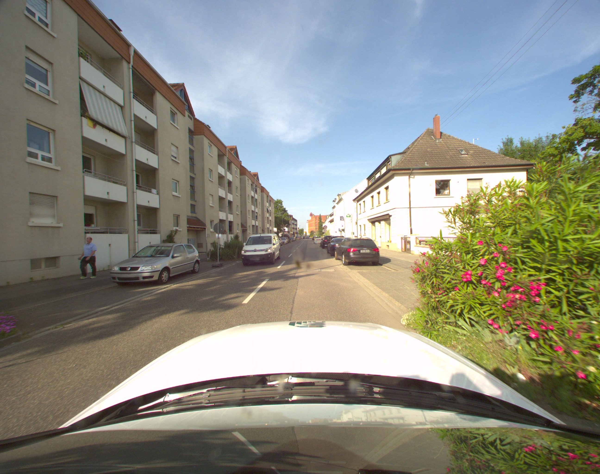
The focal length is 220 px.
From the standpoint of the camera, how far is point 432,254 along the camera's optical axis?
11.1ft

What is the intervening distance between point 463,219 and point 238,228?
33.1 meters

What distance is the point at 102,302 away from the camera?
574cm

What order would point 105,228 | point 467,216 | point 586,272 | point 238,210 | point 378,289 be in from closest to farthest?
point 586,272 → point 467,216 → point 378,289 → point 105,228 → point 238,210

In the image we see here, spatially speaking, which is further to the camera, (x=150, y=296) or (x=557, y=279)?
(x=150, y=296)

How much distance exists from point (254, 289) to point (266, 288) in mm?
410

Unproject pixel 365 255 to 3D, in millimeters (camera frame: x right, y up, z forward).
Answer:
(2915, -938, 10638)

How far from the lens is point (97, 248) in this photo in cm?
927

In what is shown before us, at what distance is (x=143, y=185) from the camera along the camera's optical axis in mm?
16201

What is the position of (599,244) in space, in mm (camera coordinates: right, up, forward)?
(3267, -101, 2480)

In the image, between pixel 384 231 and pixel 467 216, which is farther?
pixel 384 231

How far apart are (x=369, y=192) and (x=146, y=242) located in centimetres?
2326

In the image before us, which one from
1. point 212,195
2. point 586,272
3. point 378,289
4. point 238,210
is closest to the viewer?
point 586,272

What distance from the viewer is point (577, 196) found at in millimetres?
2742

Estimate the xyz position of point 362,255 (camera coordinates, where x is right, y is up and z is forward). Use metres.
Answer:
(2.77, -0.94, 10.68)

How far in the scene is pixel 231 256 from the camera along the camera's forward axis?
51.9ft

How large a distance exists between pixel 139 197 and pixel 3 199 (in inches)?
254

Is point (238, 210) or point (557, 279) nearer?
point (557, 279)

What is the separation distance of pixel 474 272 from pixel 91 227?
1662 cm

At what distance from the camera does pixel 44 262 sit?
9031mm

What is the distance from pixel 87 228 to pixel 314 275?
36.5 ft

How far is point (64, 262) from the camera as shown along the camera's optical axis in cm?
968

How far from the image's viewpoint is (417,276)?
12.0 feet
